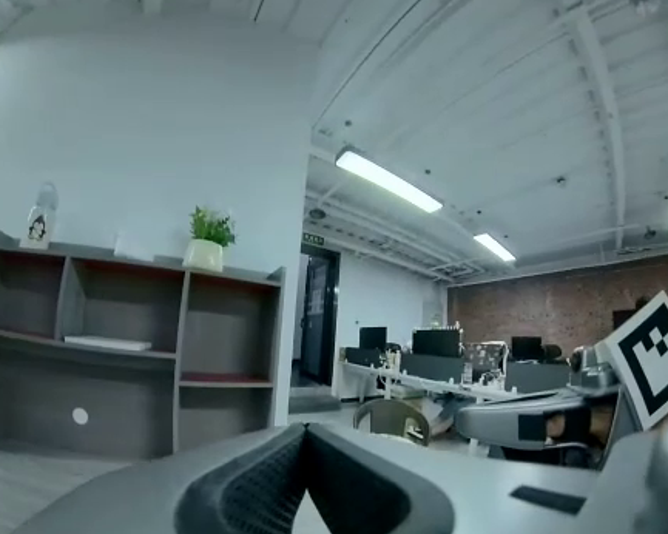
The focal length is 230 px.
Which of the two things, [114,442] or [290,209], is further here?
[290,209]

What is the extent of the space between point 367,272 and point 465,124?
100.91 inches

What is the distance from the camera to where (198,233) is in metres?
0.51

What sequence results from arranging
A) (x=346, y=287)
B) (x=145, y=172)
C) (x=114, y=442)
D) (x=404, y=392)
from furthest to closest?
1. (x=346, y=287)
2. (x=404, y=392)
3. (x=145, y=172)
4. (x=114, y=442)

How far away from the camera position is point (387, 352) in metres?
2.59

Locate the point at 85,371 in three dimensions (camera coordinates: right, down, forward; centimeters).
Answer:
(-61.8, 23.4, 34.5)

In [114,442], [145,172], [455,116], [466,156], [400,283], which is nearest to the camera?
[114,442]

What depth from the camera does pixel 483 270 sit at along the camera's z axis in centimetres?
410.3

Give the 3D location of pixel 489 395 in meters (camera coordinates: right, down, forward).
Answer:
(1.234, 0.921, 1.471)

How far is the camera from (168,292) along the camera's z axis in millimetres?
515

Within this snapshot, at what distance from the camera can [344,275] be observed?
3.64m

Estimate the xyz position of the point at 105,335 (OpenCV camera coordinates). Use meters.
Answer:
(-0.569, 0.149, 0.399)

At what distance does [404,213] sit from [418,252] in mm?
1163

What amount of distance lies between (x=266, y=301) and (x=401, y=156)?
202.7 cm

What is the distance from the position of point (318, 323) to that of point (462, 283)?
2.98 meters

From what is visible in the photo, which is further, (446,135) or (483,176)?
(483,176)

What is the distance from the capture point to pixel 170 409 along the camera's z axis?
0.44 m

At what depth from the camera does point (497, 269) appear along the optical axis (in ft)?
12.87

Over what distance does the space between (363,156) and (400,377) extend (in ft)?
6.74

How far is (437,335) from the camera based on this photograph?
213.5cm

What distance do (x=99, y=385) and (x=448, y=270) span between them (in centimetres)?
500.8

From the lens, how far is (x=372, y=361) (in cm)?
268.4

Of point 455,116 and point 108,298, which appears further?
point 455,116
